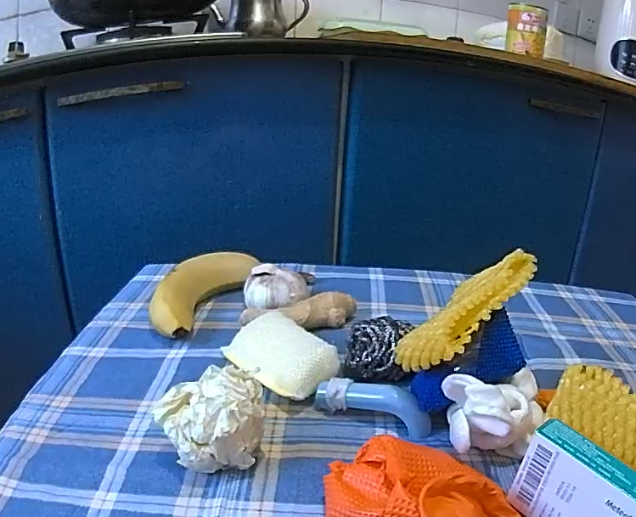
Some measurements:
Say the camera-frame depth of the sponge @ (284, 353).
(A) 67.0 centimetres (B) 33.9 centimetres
B
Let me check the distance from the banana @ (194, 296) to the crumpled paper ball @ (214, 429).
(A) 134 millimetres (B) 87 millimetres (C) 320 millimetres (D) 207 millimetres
D
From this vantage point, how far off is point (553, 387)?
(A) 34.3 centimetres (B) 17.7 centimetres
A
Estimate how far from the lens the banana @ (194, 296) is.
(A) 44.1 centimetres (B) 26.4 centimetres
A
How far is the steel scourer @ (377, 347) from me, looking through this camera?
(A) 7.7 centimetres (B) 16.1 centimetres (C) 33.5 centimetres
C
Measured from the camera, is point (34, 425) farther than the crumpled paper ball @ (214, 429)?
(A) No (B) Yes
B
